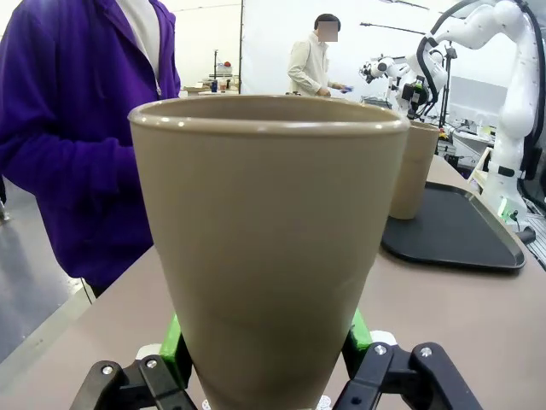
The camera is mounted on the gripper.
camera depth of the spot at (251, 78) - 405.2 cm
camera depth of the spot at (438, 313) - 28.9 cm
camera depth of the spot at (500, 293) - 31.1 cm
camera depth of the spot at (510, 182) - 74.8 cm
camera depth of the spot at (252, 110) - 10.7 cm
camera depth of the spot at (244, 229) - 6.1 cm
